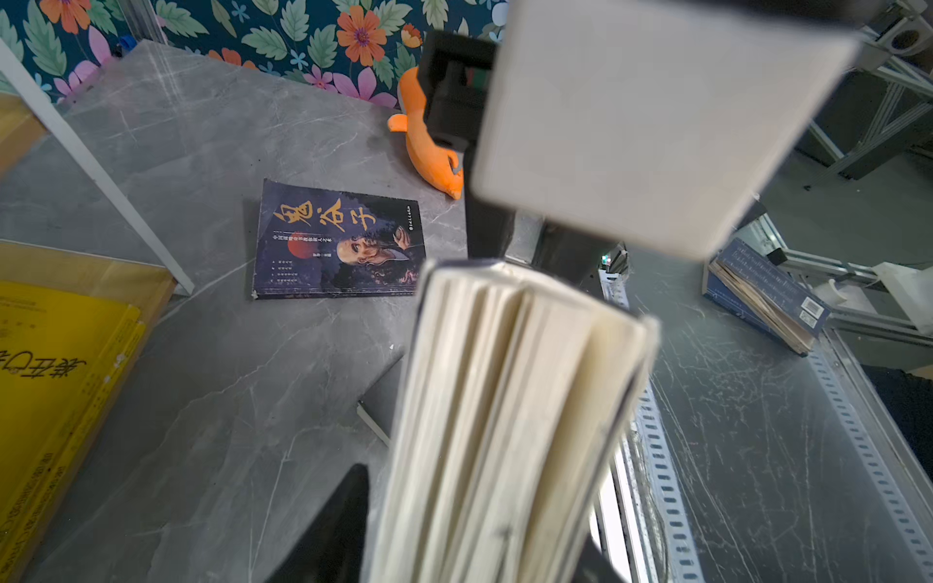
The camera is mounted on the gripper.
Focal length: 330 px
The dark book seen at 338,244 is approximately 20.5cm in width.
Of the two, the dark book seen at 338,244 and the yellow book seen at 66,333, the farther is the dark book.
